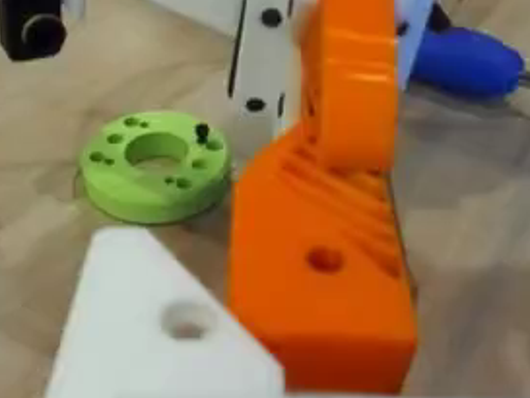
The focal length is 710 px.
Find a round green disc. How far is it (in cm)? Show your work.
Location: (156, 164)
Endpoints: (78, 167), (230, 167)
Size in the image = 230 − 78 = 152 px
True size ≈ 8.8 cm
Depth = focal length × true size ÷ size in the image = 710 × 8.8 ÷ 152 = 41.1 cm
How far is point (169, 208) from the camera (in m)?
0.394
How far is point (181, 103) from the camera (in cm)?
49.9
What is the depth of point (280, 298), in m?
0.144
